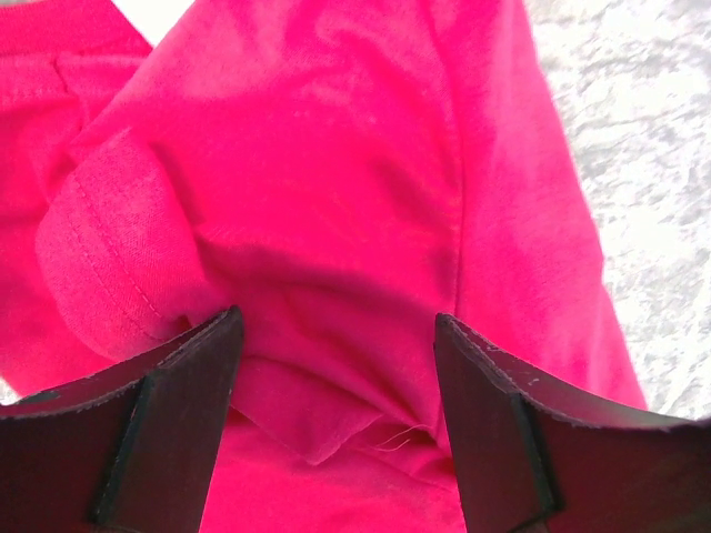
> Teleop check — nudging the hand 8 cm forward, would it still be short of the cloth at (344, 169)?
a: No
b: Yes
a
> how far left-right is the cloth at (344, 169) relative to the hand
0.2 cm to the right
